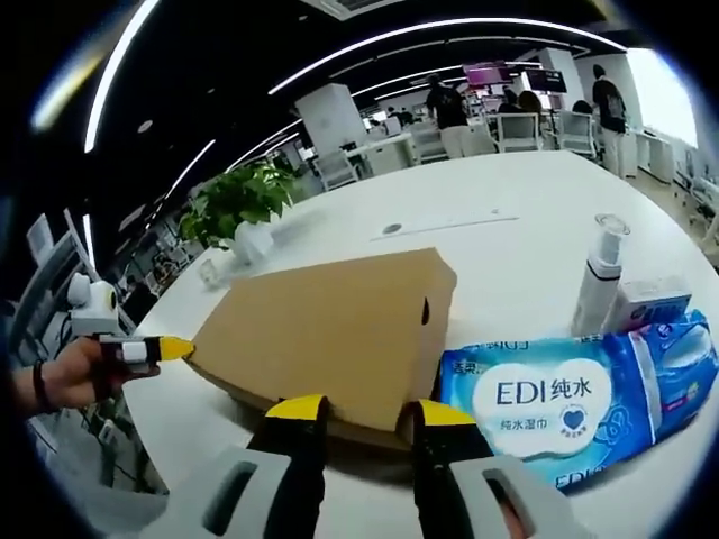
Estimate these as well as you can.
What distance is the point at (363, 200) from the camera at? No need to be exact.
Around 74 centimetres
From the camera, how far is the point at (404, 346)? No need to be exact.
Around 13 centimetres
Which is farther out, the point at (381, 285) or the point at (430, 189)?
The point at (430, 189)
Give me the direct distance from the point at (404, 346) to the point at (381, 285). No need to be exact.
Around 6 centimetres
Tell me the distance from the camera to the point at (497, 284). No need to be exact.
Around 26 centimetres
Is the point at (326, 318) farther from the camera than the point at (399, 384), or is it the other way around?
The point at (326, 318)
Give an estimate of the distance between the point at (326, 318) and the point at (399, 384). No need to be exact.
Around 8 centimetres
